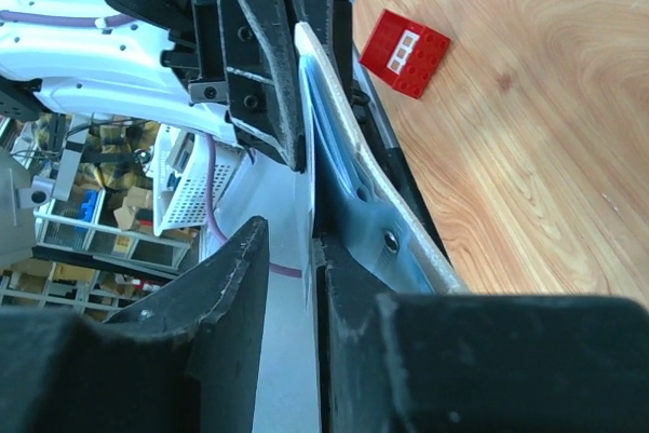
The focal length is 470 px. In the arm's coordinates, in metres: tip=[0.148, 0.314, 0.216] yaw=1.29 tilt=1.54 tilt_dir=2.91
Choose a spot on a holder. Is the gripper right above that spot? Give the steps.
Holder: at (362, 198)
Where the gripper would land: (640, 327)
Gap right in the image ~ 0.025 m (measured parallel to the ground, though from here the point appears left of the landing spot)
Gap up in the image ~ 0.000 m
Image right, in the arm's axes = (cos(yaw), sin(yaw)) = (cos(1.29), sin(1.29)) = (0.277, 0.961)
Image up, in the arm's axes = (-sin(yaw), cos(yaw)) = (-0.961, 0.277)
Move = gap right * image right + gap up * image up = 0.025 * (0.277, 0.961) + 0.000 * (-0.961, 0.277) = (0.007, 0.024) m
New position = tip + move = (0.148, 0.314) + (0.007, 0.024) = (0.155, 0.338) m
Distance to move = sqrt(0.007**2 + 0.024**2) = 0.025 m
Lined up (within 0.02 m)? 0.025 >= 0.02, so no
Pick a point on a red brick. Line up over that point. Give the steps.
Red brick: at (405, 52)
Where the gripper would land: (640, 327)
Gap right in the image ~ -0.085 m
Gap up in the image ~ 0.277 m
Image right, in the arm's axes = (cos(yaw), sin(yaw)) = (cos(1.29), sin(1.29)) = (0.277, 0.961)
Image up, in the arm's axes = (-sin(yaw), cos(yaw)) = (-0.961, 0.277)
Move = gap right * image right + gap up * image up = -0.085 * (0.277, 0.961) + 0.277 * (-0.961, 0.277) = (-0.290, -0.005) m
New position = tip + move = (0.148, 0.314) + (-0.290, -0.005) = (-0.142, 0.309) m
Distance to move = sqrt((-0.290)**2 + (-0.005)**2) = 0.290 m
Already lined up (within 0.02 m)? 0.290 >= 0.02, so no
